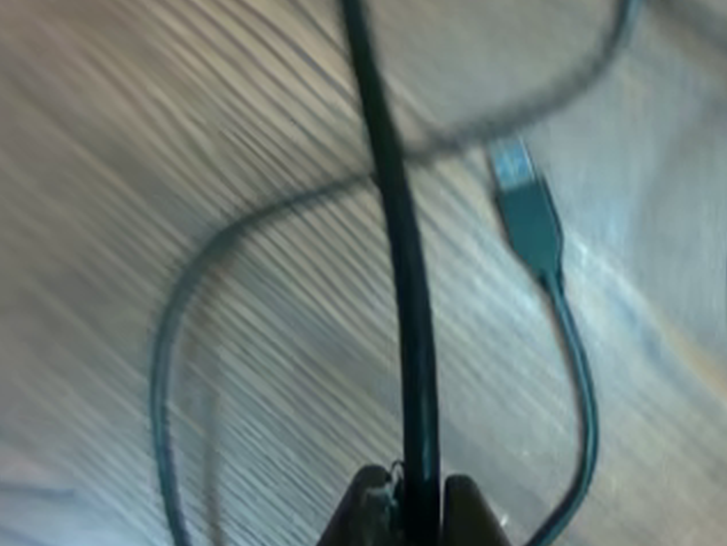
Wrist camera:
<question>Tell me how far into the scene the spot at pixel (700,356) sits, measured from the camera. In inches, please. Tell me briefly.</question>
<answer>Seen from the camera, the spot at pixel (700,356) lies at a depth of 9.2 inches.</answer>
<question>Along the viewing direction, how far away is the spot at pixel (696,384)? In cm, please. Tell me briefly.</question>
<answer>The camera is separated from the spot at pixel (696,384) by 23.5 centimetres.</answer>
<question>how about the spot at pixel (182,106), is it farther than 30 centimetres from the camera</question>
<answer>no</answer>
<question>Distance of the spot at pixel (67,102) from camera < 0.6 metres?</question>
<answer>yes</answer>
